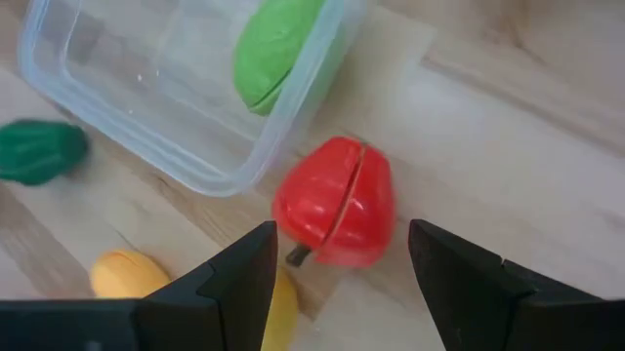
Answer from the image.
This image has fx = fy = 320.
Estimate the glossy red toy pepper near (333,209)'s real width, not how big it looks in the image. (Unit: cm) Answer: Best guess: 5.5 cm.
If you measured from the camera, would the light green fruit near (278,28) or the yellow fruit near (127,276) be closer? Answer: The light green fruit is closer to the camera.
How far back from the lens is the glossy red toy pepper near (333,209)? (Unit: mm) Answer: Looks like 134 mm.
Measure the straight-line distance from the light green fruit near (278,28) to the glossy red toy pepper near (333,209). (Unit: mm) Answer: Best guess: 88 mm.
